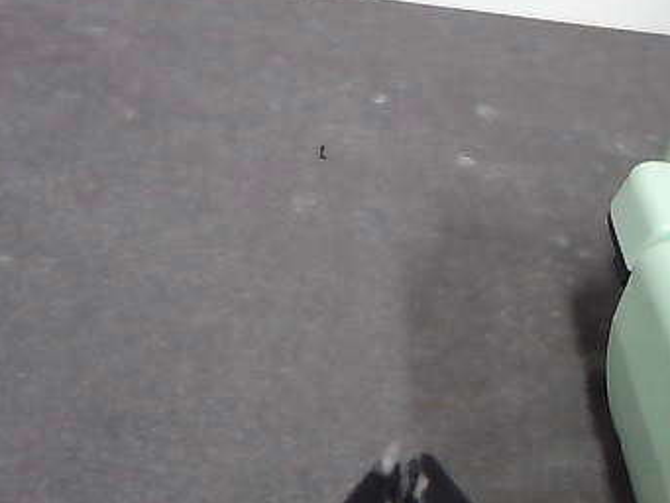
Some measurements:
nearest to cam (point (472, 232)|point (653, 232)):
point (653, 232)
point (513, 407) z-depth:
12.1 in
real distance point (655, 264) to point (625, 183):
1.9 in
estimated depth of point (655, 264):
10.4 in
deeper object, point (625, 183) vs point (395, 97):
point (395, 97)
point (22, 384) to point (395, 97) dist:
11.8 in
